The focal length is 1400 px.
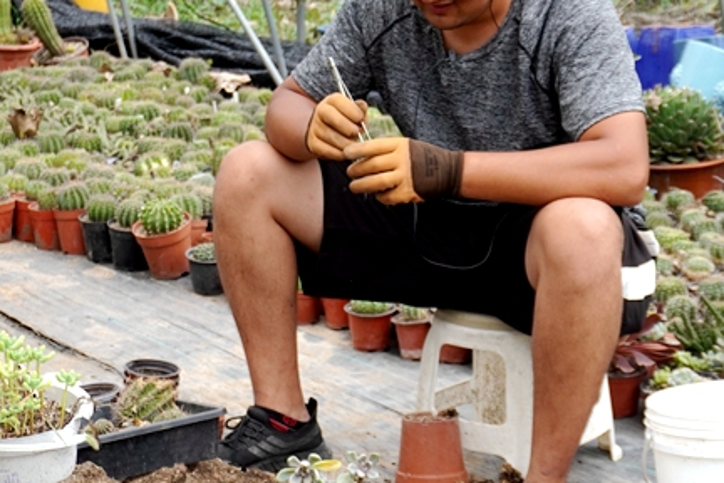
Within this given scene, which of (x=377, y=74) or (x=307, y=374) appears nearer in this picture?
(x=377, y=74)

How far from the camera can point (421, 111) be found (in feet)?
10.0

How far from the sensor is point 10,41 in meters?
7.60

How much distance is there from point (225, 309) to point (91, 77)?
304cm

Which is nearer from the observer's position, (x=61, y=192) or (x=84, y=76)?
(x=61, y=192)

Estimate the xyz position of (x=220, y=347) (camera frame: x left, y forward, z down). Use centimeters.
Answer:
(40, 401, 30)

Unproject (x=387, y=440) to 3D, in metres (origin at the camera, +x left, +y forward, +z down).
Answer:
(-0.06, 3.38, 0.47)

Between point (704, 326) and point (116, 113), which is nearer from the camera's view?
point (704, 326)

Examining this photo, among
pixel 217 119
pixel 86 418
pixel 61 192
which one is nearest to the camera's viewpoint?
pixel 86 418

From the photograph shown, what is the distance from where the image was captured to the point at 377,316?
3.95 metres

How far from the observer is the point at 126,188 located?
5.06 metres

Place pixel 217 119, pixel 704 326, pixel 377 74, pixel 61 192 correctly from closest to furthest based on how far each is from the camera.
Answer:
pixel 377 74, pixel 704 326, pixel 61 192, pixel 217 119

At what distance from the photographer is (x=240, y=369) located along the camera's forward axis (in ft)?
12.6

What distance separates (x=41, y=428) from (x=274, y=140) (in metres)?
0.83

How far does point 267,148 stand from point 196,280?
4.91 feet

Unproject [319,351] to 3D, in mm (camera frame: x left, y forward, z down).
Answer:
(123, 4026, 313)

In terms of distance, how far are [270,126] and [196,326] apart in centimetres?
130

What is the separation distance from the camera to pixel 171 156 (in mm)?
5750

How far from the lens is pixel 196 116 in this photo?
6321 millimetres

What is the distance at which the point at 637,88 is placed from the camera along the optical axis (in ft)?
9.29

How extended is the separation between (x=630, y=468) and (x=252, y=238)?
1029mm

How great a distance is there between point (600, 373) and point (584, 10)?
726mm

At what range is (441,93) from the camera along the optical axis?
3019 millimetres
